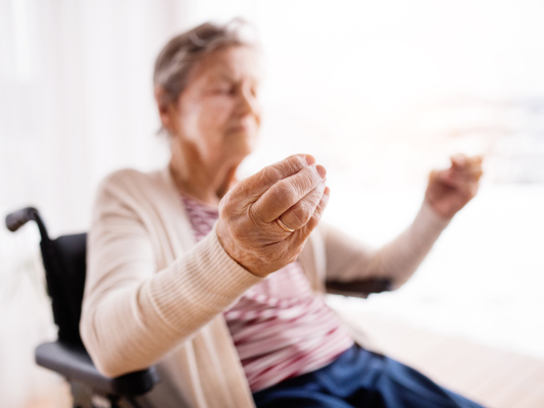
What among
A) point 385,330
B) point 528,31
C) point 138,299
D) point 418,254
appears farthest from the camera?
point 385,330

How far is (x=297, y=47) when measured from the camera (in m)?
2.01

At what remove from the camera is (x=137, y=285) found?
582 millimetres

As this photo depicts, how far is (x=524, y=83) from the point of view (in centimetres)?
162

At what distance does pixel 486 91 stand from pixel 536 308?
1.03 m

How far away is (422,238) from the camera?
991 mm

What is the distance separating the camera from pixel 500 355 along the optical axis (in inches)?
76.5

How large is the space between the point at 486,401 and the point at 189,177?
58.8 inches

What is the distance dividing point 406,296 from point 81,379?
2035 millimetres

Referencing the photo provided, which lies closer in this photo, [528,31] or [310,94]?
[528,31]

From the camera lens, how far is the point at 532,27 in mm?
1545

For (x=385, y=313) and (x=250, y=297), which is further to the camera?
(x=385, y=313)

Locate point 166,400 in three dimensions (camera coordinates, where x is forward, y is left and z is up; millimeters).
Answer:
(749, 200, -374)

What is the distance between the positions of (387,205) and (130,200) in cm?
161

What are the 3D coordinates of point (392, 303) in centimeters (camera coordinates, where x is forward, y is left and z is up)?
(241, -72, -60)

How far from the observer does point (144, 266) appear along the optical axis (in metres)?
0.68

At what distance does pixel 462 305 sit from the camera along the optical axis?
214cm

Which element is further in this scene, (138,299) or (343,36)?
(343,36)

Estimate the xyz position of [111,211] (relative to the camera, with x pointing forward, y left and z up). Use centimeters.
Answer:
(74, 30, -1)

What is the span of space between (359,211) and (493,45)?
0.98 m

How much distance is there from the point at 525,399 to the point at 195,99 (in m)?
1.69

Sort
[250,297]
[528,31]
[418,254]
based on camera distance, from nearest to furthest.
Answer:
[250,297] → [418,254] → [528,31]

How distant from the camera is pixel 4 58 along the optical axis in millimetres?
1539
